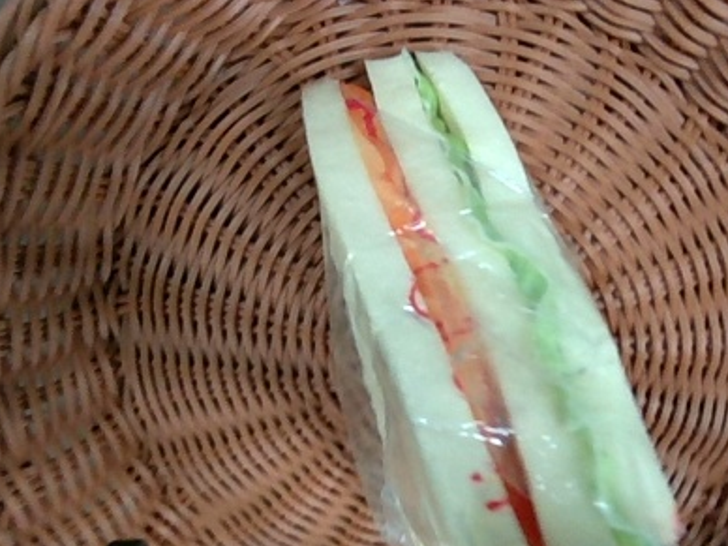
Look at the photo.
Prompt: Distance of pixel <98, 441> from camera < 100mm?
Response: No

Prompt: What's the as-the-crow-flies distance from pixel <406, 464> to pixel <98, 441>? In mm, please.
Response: 138

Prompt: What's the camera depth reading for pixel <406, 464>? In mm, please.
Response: 149

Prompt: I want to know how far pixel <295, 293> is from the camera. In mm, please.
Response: 237

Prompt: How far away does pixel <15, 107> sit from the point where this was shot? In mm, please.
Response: 199

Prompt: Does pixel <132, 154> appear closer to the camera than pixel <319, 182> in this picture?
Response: No

